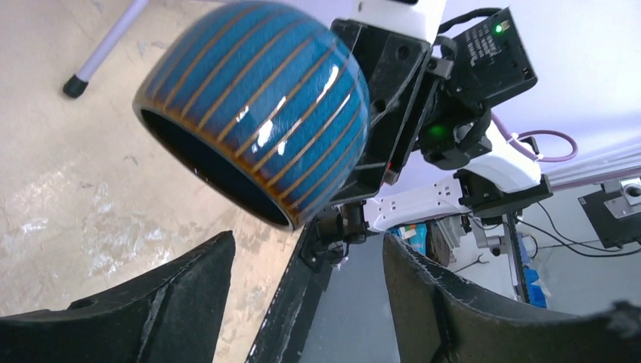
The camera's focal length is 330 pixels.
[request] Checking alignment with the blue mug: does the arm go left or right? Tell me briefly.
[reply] The blue mug? left.
